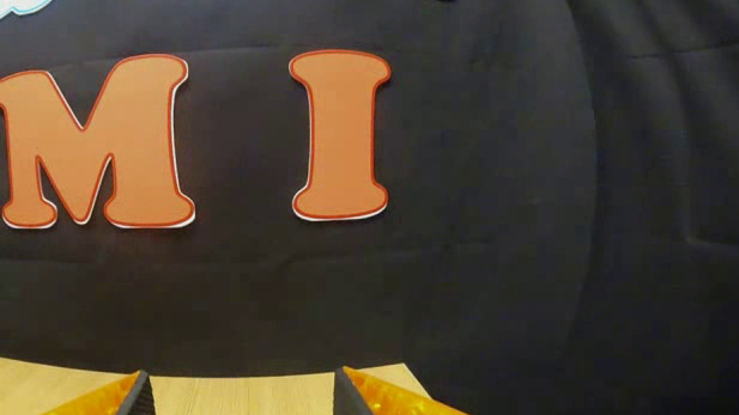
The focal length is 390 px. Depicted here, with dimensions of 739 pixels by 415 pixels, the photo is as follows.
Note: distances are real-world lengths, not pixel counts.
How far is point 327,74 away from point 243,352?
22.93 inches

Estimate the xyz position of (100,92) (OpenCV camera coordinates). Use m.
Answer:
(-0.403, -0.212, 0.468)

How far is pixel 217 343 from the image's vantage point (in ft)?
2.099

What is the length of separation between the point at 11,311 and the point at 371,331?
740 mm

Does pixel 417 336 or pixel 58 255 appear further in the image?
pixel 417 336

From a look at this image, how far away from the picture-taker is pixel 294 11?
54.2 cm

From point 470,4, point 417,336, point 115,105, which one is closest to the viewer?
point 115,105

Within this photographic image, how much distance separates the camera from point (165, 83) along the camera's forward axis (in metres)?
0.500

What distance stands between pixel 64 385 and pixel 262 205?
23.47 inches

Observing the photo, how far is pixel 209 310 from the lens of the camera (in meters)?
0.617

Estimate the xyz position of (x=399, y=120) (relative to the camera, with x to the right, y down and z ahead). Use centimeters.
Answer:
(5.6, -16.2, 63.4)

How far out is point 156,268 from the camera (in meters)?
0.569

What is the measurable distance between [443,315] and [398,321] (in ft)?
0.328

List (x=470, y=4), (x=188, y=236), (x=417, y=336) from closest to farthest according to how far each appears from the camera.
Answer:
(x=188, y=236)
(x=470, y=4)
(x=417, y=336)

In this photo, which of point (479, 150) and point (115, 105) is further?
point (479, 150)

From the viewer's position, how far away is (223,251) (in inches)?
23.52

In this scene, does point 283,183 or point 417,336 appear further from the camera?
point 417,336

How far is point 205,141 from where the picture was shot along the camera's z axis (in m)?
0.544

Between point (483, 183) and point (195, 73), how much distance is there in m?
0.543

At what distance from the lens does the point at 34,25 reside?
15.83 inches

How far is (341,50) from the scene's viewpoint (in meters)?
0.578

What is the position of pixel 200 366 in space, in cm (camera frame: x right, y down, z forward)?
(-30.5, 36.0, 64.5)

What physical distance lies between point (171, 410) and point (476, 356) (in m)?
0.625
